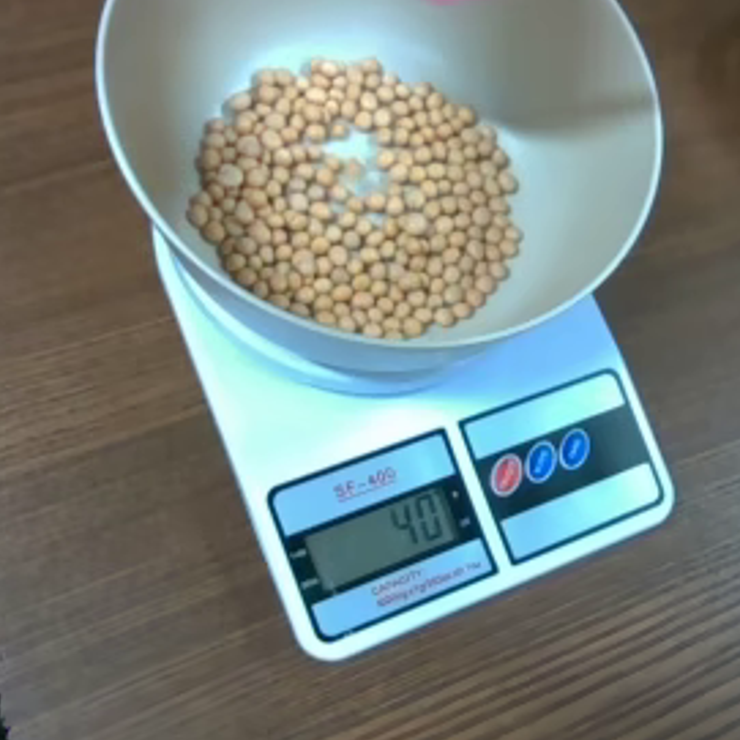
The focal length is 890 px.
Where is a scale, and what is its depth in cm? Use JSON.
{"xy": [438, 481], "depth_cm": 31.5}
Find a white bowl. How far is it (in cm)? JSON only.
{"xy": [214, 15], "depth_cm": 28.6}
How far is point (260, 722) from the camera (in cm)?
29.9
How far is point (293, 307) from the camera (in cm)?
29.4
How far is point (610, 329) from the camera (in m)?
0.37
